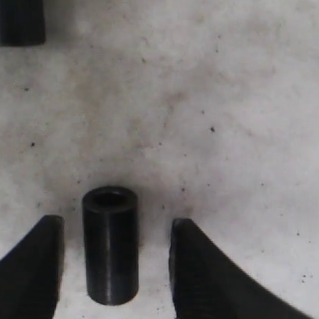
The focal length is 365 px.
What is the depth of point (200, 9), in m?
0.11
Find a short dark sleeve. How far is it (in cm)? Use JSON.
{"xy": [111, 246], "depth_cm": 11.2}
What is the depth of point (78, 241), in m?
0.13
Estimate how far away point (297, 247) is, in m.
0.13
